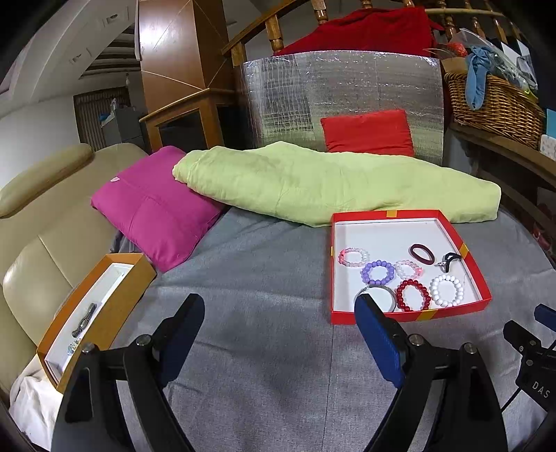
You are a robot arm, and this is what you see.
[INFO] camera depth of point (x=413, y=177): 465 mm
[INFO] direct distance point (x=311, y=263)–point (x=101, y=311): 414 mm
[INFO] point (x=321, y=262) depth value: 387 mm
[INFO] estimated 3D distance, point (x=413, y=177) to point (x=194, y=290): 581 mm
